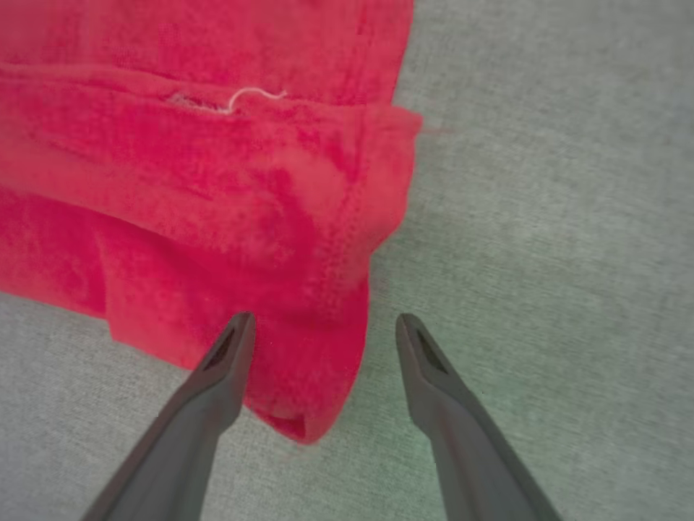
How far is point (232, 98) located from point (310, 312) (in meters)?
0.076

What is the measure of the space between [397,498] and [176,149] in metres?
0.142

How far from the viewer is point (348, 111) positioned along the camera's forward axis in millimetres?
114

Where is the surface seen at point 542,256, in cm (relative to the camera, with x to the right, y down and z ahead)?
(6.4, -0.1, 12.2)

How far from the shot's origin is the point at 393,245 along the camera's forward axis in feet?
0.403

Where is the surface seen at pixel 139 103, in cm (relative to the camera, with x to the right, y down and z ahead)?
(-7.0, -5.3, 11.7)

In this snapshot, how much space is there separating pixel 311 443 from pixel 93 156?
0.399 feet

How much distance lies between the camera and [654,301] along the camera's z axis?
0.122 metres

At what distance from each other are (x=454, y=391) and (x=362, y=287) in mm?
41

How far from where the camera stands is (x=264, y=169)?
4.41 inches

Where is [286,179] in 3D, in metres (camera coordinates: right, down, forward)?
(-0.018, -0.025, 0.108)

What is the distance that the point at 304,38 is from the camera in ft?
0.410

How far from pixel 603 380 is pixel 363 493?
9.0cm

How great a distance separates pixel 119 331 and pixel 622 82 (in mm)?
189

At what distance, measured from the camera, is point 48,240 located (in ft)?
0.379

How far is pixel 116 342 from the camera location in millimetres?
123

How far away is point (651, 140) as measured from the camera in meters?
0.126

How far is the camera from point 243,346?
8.8cm
